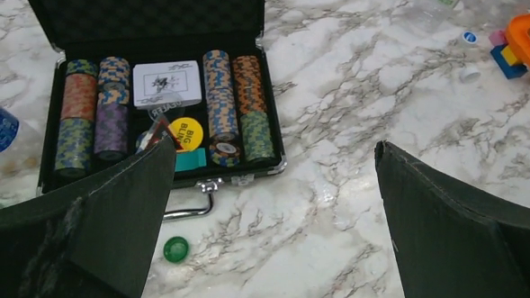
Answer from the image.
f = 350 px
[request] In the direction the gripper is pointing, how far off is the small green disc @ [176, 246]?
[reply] About 0.059 m.
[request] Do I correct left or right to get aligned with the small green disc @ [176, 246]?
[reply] Left, judging by the image.
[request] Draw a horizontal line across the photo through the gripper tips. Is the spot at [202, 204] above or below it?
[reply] In the photo, the spot at [202, 204] is below the gripper tips.
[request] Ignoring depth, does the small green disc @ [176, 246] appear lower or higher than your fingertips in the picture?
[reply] The small green disc @ [176, 246] is lower in the picture.
